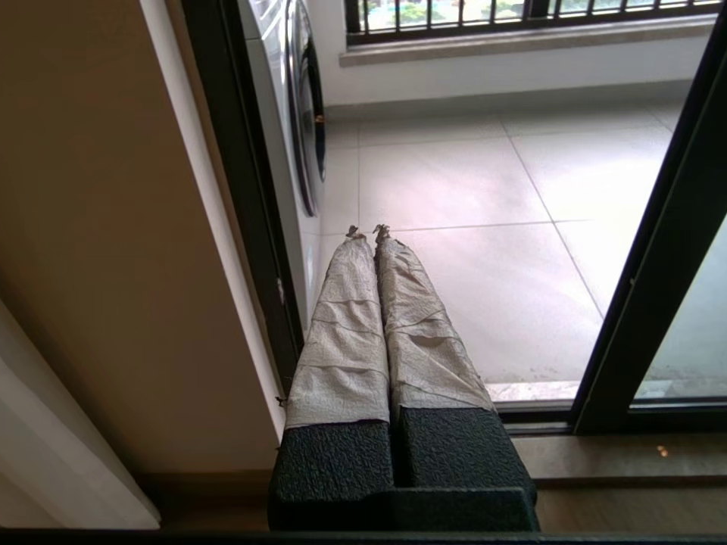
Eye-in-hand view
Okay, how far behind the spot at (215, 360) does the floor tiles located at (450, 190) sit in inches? Roughly 42.0 inches
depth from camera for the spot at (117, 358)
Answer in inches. Roughly 23.3 inches
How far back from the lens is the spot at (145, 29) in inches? Roughly 14.2 inches
